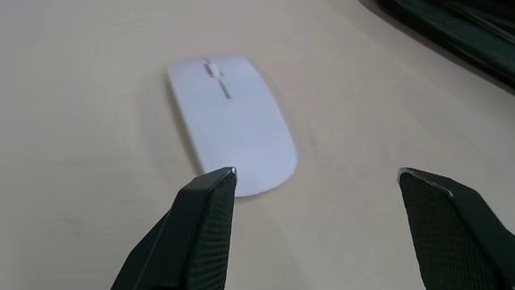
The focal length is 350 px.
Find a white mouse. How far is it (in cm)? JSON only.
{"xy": [250, 123], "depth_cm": 22.6}
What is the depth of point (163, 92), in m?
0.24
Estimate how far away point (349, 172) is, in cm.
21.7
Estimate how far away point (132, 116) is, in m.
0.22
